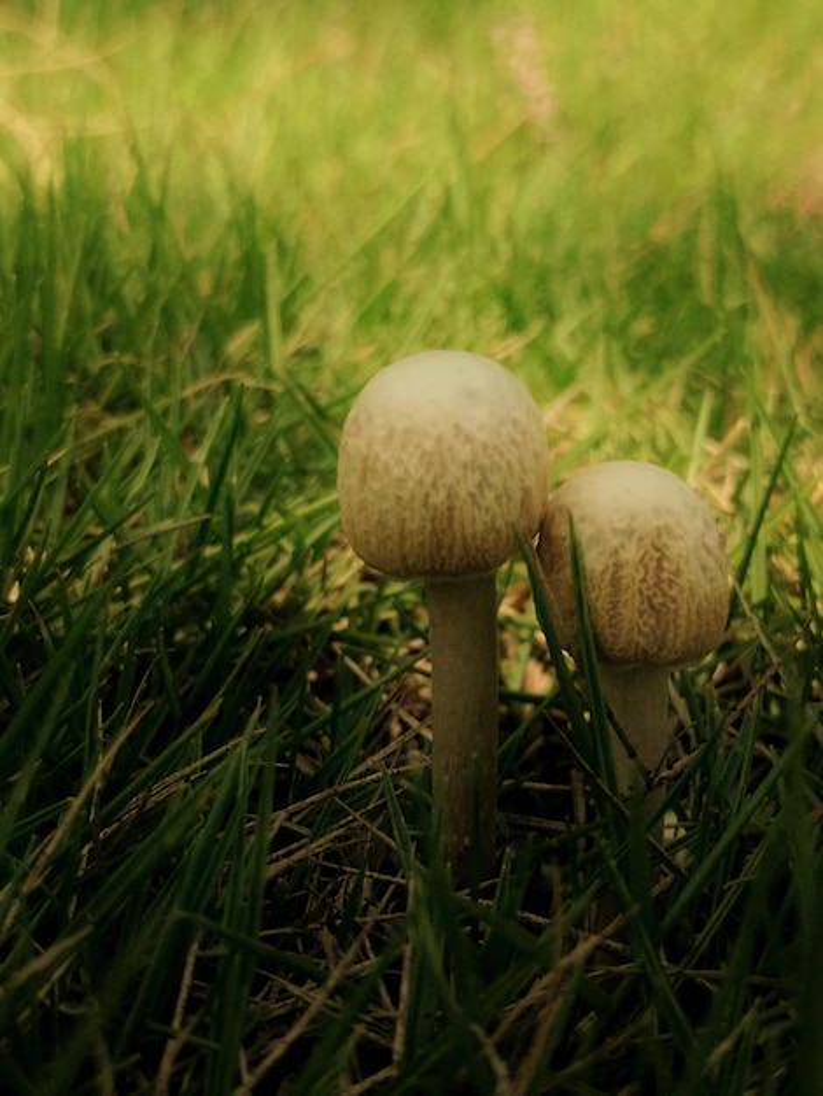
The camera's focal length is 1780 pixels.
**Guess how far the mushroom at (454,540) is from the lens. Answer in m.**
0.293 metres.

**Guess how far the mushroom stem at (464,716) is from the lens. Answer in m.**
0.318 metres.

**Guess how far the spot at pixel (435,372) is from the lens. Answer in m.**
0.296 metres.

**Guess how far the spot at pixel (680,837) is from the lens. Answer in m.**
0.312 metres.

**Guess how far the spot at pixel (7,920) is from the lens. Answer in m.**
0.280 metres.

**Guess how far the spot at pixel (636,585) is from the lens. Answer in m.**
0.296 metres.

